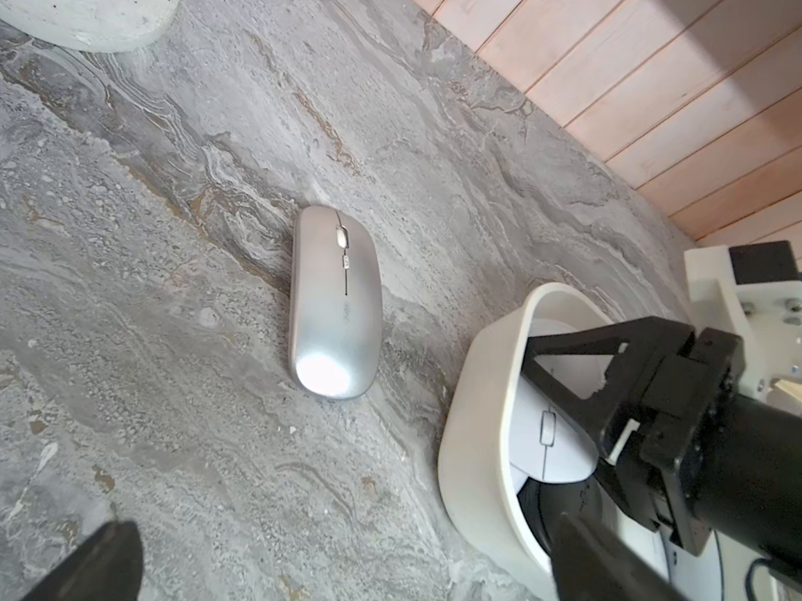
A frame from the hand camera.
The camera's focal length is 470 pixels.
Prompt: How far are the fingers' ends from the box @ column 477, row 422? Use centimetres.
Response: 17.0 cm.

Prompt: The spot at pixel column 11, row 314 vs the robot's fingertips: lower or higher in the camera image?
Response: Higher.

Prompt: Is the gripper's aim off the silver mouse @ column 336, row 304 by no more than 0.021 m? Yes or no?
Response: No.

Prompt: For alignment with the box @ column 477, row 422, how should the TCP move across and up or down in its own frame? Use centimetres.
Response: Right by 6.9 cm and down by 9.2 cm.

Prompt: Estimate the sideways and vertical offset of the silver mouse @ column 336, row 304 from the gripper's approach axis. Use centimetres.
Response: Left by 0.6 cm and down by 4.3 cm.

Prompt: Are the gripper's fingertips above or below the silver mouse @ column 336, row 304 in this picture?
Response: Below.

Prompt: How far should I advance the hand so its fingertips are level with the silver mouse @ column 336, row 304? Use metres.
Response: 0.156 m.

